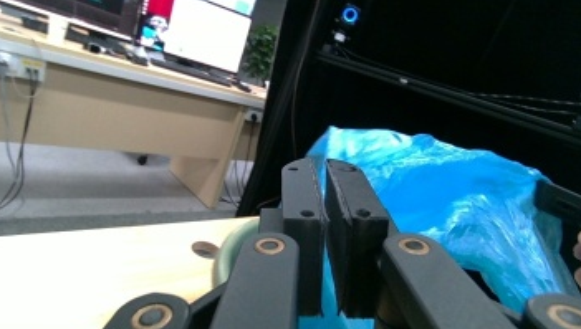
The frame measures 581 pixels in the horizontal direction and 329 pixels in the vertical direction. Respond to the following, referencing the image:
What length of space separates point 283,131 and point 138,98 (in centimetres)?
68.1

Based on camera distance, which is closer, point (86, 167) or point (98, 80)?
point (98, 80)

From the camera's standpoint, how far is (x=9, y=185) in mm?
1654

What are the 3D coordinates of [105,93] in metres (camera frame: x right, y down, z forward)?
(-0.792, -0.304, 1.526)

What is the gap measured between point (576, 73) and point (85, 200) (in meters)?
2.054

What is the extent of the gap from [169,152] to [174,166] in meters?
0.635

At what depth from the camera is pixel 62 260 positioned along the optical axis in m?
0.443

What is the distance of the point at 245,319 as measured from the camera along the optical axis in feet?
0.174

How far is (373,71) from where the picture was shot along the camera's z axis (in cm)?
143.5

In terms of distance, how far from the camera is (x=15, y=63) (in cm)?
126.2

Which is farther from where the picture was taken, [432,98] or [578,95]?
[432,98]

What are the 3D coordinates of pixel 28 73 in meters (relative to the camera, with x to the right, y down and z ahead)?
(-0.956, -0.333, 1.300)

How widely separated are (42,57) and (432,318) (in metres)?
1.622

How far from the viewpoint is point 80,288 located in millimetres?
413

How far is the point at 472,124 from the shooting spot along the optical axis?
121.8 centimetres

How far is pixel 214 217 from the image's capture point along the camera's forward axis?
2.118m

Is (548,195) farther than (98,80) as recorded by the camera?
No

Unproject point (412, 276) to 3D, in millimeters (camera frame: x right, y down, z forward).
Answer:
(21, 20, 63)

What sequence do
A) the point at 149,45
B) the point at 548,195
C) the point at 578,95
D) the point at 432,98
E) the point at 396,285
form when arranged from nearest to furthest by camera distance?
1. the point at 396,285
2. the point at 548,195
3. the point at 578,95
4. the point at 432,98
5. the point at 149,45

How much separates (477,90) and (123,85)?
55.57 inches

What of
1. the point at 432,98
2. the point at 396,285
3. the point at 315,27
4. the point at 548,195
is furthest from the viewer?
the point at 315,27

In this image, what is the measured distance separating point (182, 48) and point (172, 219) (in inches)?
38.62

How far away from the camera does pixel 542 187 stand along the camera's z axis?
0.963ft
